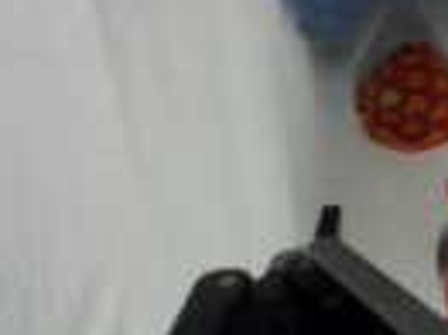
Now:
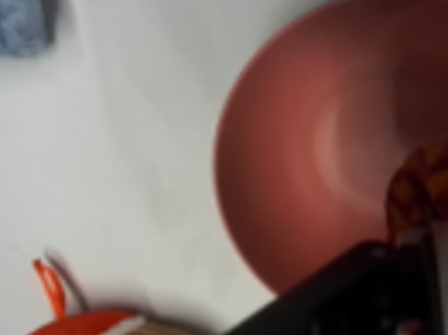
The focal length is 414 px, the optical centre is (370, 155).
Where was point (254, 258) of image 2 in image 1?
out of view
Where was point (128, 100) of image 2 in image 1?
out of view
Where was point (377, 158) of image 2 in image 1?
out of view
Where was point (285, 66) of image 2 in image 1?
out of view
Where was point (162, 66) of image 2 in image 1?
out of view
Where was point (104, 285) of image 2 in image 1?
out of view
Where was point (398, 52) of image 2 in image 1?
out of view
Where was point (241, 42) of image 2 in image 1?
out of view
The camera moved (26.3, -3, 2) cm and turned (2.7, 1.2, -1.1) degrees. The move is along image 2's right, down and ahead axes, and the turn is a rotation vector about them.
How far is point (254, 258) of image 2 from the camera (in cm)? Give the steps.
Same point in image 1: out of view, so can't triangulate
Estimated depth ≈ 20.7 cm
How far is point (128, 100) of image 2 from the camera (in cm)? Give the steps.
Same point in image 1: out of view, so can't triangulate
Estimated depth ≈ 24.7 cm
